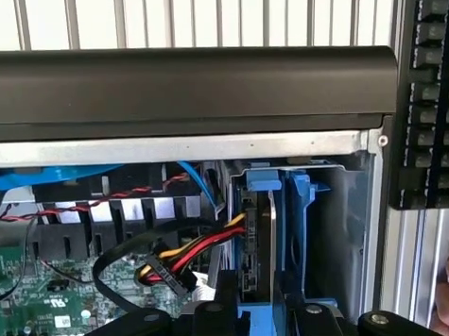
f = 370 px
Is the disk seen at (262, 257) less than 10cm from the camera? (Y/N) N
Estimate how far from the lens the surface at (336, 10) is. 32.9cm
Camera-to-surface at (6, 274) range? 32.4cm
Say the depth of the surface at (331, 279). 23.7cm
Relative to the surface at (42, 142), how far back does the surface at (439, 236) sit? 22.0cm
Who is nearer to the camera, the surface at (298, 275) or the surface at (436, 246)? The surface at (298, 275)
